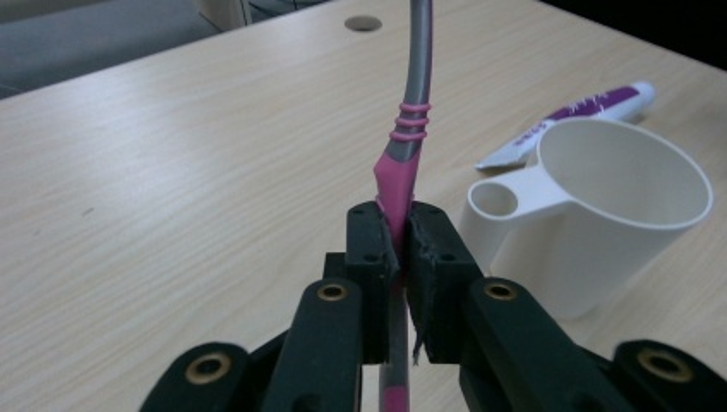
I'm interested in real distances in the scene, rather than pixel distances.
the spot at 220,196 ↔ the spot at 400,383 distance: 23.2 centimetres
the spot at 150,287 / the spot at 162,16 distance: 220.9 centimetres
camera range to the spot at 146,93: 37.6 centimetres
